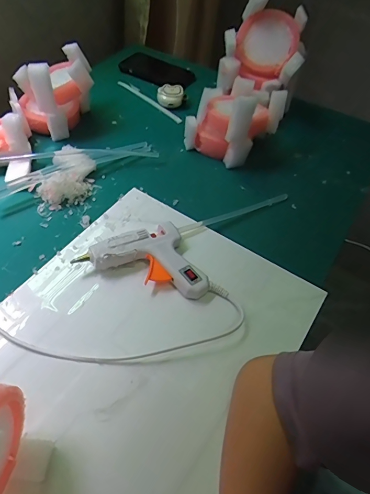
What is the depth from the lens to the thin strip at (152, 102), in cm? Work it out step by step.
Edge pixels: (119, 81), (181, 122)
Real span across the line of sight ≈ 14.6 cm
Span in pixels = √((181 − 119)² + (122 − 81)²) = 74 px
Focal length ≈ 360 px
Distance = focal length × real span / span in pixels = 360 × 14.6 / 74 = 71.0 cm
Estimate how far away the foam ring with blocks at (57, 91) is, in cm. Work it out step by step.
Edge pixels: (30, 63), (66, 138)
Real span across the line of sight ≈ 14.0 cm
Span in pixels = √((66 − 30)² + (138 − 63)²) = 83 px
Distance = focal length × real span / span in pixels = 360 × 14.0 / 83 = 60.7 cm
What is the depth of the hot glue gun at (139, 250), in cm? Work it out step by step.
Edge pixels: (89, 247), (209, 285)
Real span across the line of sight ≈ 15.8 cm
Span in pixels = √((209 − 89)² + (285 − 247)²) = 126 px
Distance = focal length × real span / span in pixels = 360 × 15.8 / 126 = 45.1 cm
